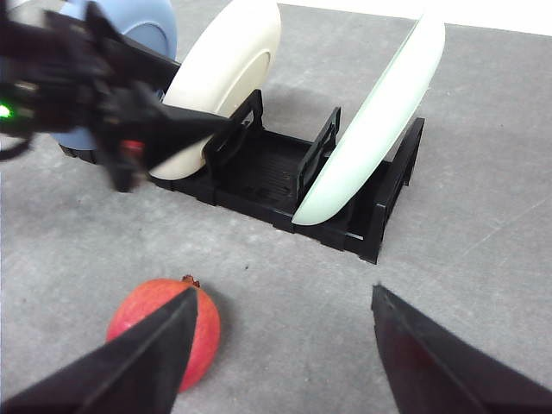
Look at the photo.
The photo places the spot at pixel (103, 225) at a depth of 0.407m.
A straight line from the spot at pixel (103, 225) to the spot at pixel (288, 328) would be 0.225m long.
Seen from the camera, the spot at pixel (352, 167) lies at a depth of 0.251m.
